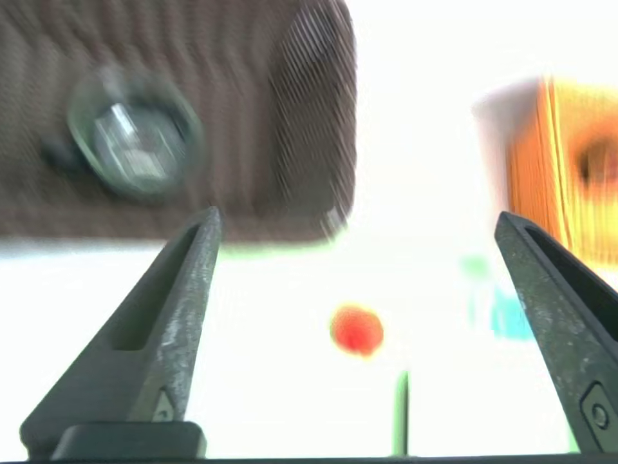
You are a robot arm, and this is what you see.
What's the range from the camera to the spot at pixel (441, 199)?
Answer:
The spot at pixel (441, 199) sits about 42.2 cm away.
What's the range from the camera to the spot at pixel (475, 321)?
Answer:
The spot at pixel (475, 321) sits about 40.3 cm away.
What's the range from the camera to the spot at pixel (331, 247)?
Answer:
The spot at pixel (331, 247) sits about 37.1 cm away.
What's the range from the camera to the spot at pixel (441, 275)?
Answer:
The spot at pixel (441, 275) sits about 40.1 cm away.
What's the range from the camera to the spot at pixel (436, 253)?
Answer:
The spot at pixel (436, 253) sits about 40.4 cm away.
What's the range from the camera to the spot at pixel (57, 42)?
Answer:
The spot at pixel (57, 42) sits about 32.7 cm away.
